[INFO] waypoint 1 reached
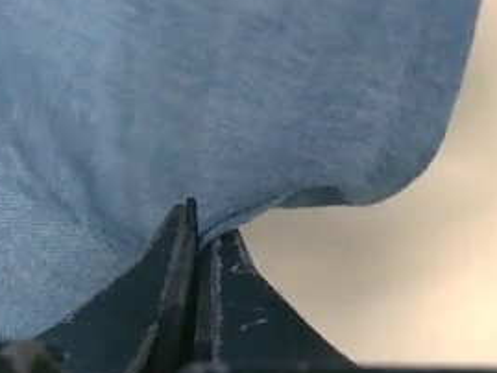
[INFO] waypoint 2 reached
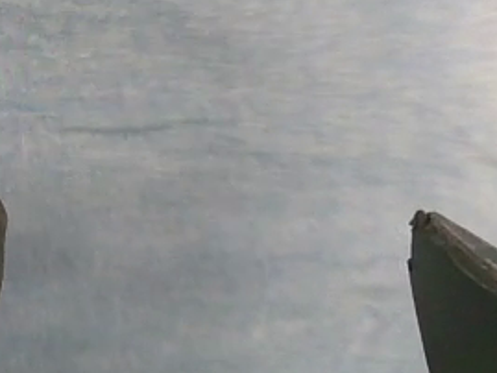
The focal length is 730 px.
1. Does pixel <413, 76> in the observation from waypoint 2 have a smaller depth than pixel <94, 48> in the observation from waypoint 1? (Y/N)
N
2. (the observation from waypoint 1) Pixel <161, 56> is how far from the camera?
About 0.201 meters
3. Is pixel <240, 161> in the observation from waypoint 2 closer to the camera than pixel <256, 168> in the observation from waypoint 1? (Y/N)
N
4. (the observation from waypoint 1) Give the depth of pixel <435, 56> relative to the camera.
About 0.214 meters
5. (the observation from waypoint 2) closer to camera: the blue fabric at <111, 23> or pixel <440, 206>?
The blue fabric at <111, 23>
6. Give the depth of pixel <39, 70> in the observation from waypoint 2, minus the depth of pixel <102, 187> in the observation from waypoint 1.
0.115 meters
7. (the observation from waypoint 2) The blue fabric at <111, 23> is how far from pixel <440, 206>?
About 0.231 meters
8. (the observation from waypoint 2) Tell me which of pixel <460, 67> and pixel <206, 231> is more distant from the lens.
Pixel <460, 67>
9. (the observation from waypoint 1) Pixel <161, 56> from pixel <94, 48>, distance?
About 0.019 meters
